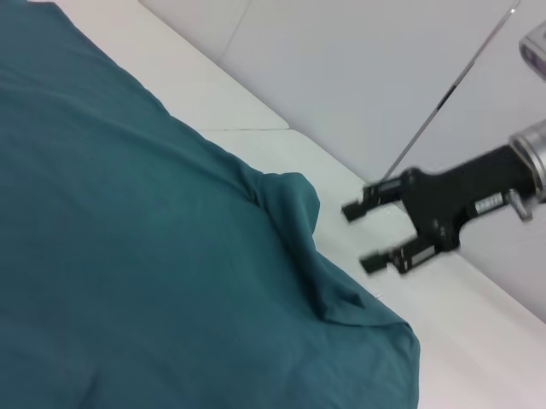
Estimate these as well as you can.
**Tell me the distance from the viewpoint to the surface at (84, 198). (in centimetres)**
Close to 41.2 centimetres.

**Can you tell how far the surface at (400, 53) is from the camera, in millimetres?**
That's 804 millimetres.

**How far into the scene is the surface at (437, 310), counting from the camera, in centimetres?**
Looks like 60.0 centimetres.

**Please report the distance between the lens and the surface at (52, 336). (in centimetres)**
It's roughly 29.1 centimetres from the lens.

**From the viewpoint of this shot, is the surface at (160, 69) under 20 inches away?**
No

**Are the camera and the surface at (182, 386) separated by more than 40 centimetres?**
No

